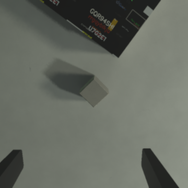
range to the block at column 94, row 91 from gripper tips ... 76mm
